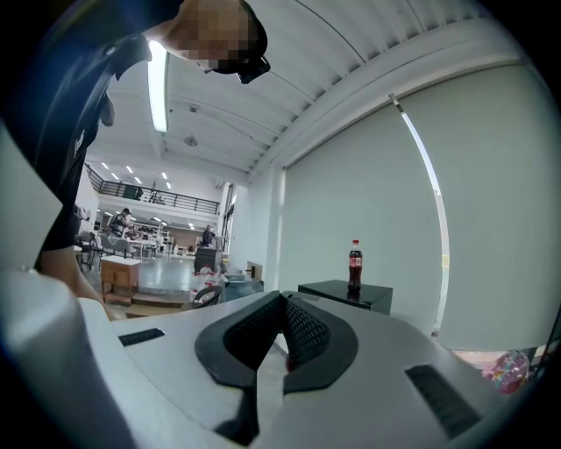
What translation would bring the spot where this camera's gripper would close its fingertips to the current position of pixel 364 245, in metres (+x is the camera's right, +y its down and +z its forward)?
(0.633, 0.095, 0.811)

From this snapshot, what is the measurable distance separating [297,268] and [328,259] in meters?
0.446

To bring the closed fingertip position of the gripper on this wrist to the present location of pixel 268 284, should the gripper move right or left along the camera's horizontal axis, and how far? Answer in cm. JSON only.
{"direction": "left", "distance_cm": 17.9}

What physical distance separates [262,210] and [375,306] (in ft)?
6.169

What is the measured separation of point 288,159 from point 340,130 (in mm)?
863

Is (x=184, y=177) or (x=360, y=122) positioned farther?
(x=184, y=177)

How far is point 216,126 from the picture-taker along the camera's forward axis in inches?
61.62

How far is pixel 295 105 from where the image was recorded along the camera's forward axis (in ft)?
4.164

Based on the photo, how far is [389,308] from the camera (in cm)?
50.4

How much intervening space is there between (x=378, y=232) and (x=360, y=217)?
0.188 meters

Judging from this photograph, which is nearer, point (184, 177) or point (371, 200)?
point (371, 200)

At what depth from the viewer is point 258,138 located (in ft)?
5.987

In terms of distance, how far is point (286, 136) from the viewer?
5.401 ft

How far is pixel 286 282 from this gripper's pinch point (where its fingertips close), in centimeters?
166.2

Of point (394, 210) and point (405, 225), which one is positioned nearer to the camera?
point (405, 225)

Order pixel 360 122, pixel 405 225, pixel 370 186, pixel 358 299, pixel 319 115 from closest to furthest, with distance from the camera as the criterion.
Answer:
pixel 358 299
pixel 405 225
pixel 370 186
pixel 360 122
pixel 319 115

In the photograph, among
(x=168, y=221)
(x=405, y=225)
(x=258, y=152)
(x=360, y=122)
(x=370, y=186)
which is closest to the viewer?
(x=405, y=225)

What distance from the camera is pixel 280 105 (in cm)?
127.8

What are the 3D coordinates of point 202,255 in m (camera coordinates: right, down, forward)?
(-1.670, 0.603, 2.474)

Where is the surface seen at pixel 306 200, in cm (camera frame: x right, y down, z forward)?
(28.4, -31.3, 154.9)

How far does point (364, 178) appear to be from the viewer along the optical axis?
38.46 inches

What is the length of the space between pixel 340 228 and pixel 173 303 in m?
2.543

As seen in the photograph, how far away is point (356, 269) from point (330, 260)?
0.633m

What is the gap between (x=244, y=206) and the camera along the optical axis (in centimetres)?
289.9

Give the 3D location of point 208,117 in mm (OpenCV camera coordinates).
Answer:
(-1026, -1514, 1377)

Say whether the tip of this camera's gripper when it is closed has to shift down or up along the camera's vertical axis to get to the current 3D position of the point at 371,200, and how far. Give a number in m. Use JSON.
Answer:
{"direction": "up", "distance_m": 0.258}

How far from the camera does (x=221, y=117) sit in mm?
1406
